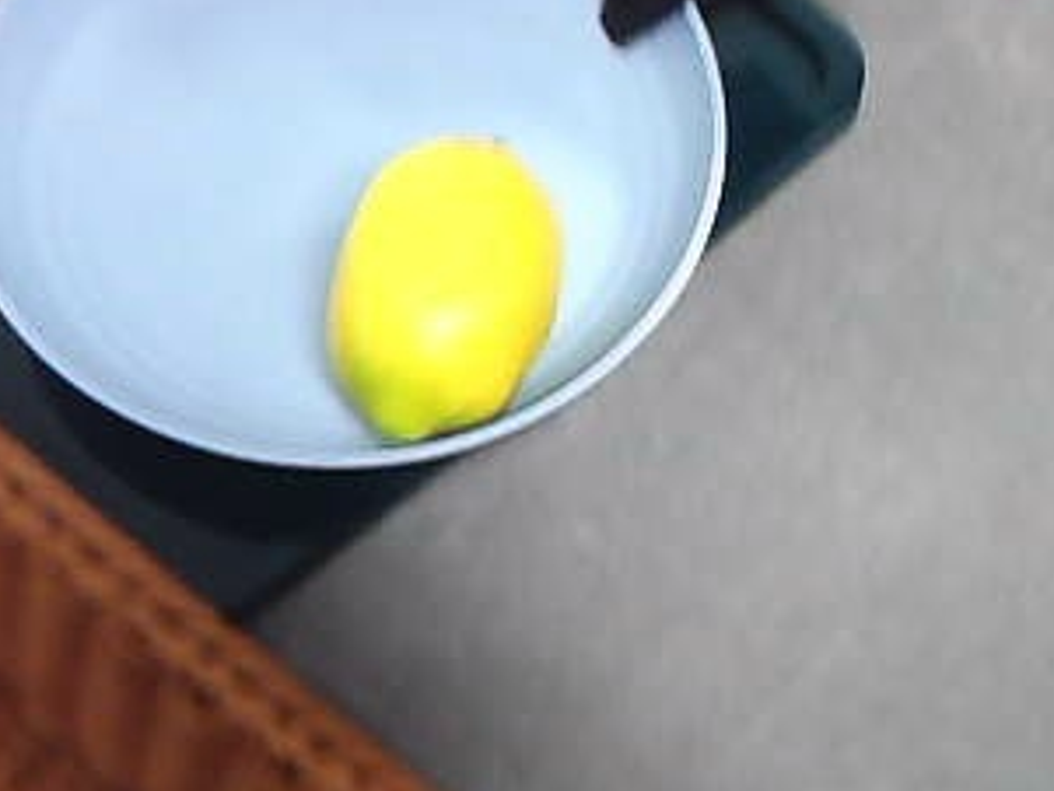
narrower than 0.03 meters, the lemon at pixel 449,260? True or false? False.
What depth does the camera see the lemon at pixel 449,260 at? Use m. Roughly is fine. 0.39 meters.
